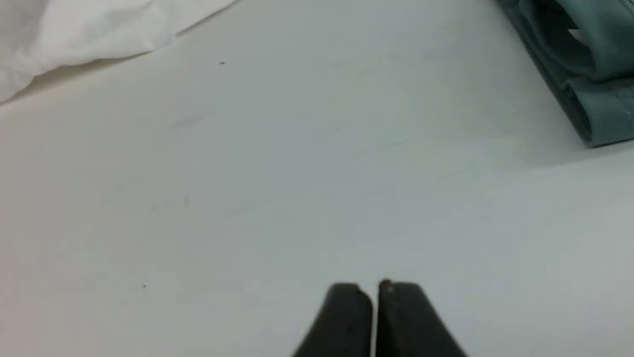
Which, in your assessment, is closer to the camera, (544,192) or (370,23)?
(544,192)

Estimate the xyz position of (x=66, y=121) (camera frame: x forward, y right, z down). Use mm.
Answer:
(393, -125, -28)

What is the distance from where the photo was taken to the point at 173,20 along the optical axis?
43.0 cm

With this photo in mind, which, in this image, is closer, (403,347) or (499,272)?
(403,347)

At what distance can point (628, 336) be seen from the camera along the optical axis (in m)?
0.249

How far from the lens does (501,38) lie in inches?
14.91

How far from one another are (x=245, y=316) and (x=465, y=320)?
80mm

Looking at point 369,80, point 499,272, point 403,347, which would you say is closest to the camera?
point 403,347

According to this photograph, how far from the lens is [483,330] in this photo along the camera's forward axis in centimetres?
26.2

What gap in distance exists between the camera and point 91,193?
13.79 inches

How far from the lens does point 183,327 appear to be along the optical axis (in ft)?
0.943

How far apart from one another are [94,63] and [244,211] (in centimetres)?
15.9

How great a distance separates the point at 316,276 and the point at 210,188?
0.072 meters

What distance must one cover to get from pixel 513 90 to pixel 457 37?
0.172 ft

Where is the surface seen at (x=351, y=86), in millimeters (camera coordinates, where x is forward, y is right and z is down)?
(372, 17, -44)

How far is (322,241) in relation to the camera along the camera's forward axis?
304mm

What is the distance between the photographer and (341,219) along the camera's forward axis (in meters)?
0.310

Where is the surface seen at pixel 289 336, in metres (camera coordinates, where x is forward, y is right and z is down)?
(0.275, -0.009, 0.055)

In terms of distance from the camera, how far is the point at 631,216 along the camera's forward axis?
0.930 ft

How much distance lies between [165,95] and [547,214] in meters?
0.202

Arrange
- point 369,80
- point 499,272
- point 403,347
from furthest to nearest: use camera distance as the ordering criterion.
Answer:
1. point 369,80
2. point 499,272
3. point 403,347

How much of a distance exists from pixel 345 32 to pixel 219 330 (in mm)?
188
